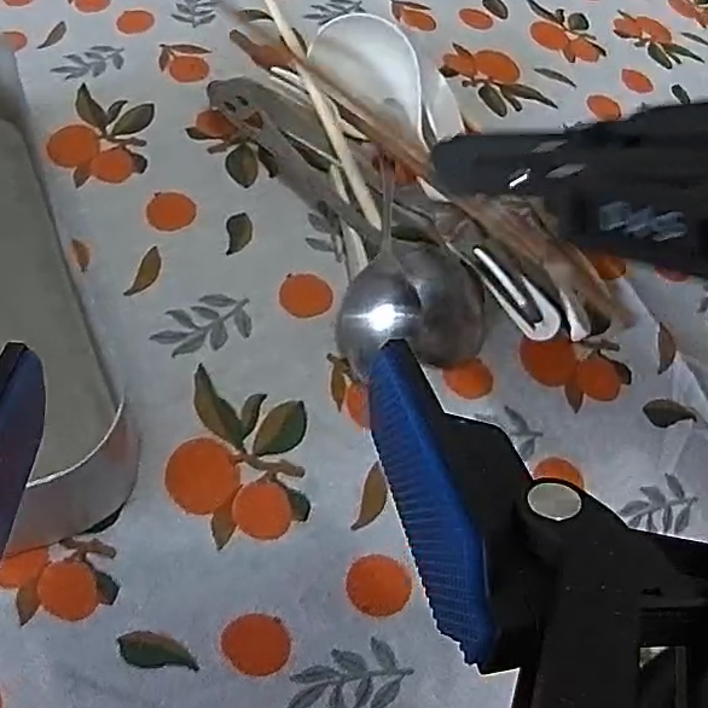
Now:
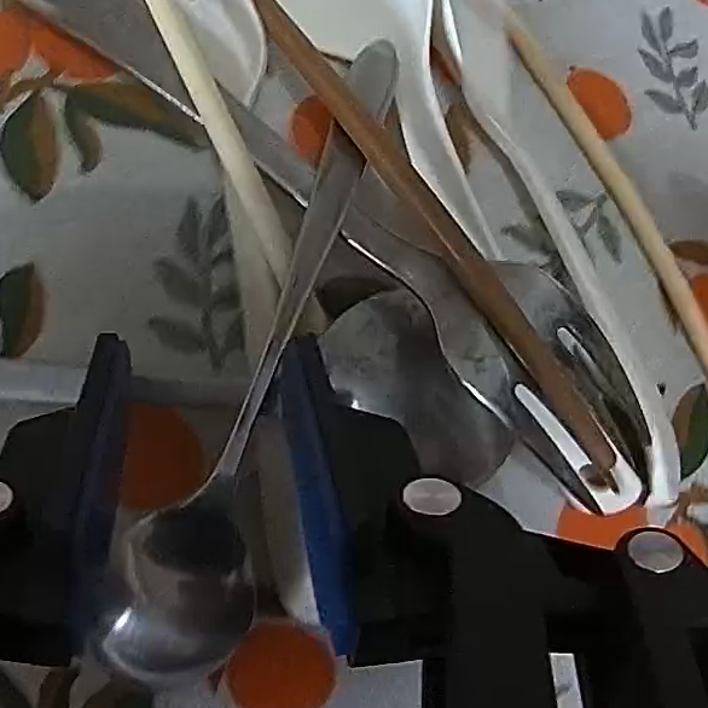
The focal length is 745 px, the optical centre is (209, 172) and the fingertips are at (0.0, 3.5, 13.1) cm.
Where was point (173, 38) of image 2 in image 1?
[325, 118]
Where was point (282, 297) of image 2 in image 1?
[376, 230]
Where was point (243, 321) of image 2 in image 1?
[352, 242]
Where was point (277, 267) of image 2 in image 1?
[372, 218]
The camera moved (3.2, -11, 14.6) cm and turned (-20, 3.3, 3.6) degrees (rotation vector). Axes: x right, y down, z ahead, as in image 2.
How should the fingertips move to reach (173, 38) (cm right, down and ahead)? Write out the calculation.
Same point in image 1: (325, 118)
Lens distortion: small
Corrected for the turn = (325, 118) rotated by (20, -3.3, -3.6) degrees = (277, -167)
Disparity in y = -167 − 38 = -205 px
Pixels from centre = -167 − 172 = -339 px
Depth = (focal length × move down − pixels from centre × move ahead) ÷ disparity = (745 × (-11) − (-339) × 14.6) ÷ (-205) = (-8195 − (-4949.4)) ÷ (-205) = -3245.6 ÷ (-205) = 15.8 cm
Right of the camera = (x − centre x) × depth ÷ focal length = (173 − 209) × 15.8 ÷ 745 = -0.8 cm
Down from the camera = (y − centre y) × depth ÷ focal length = (38 − 172) × 15.8 ÷ 745 = -2.8 cm
From the fingertips = (right, down, depth) − fingertips = (-0.8, -2.8, 15.8) − (0.0, 3.5, 13.1) = (-0.8, -6.3, 2.7) cm
Between the fingers? no
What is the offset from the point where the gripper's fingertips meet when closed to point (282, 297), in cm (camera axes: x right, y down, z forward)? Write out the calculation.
Same point in image 1: (376, 230)
Lens distortion: small
Corrected for the turn = (376, 230) rotated by (20, -3.3, -3.6) degrees = (331, -44)
Disparity in y = -44 − 297 = -341 px
Pixels from centre = -44 − 172 = -216 px
Depth = (focal length × move down − pixels from centre × move ahead) ÷ disparity = (745 × (-11) − (-216) × 14.6) ÷ (-341) = (-8195 − (-3153.6)) ÷ (-341) = -5041.4 ÷ (-341) = 14.8 cm
Right of the camera = (x − centre x) × depth ÷ focal length = (282 − 209) × 14.8 ÷ 745 = 1.5 cm
Down from the camera = (y − centre y) × depth ÷ focal length = (297 − 172) × 14.8 ÷ 745 = 2.5 cm
From the fingertips = (right, down, depth) − fingertips = (1.5, 2.5, 14.8) − (0.0, 3.5, 13.1) = (1.5, -1.0, 1.7) cm
Between the fingers? no
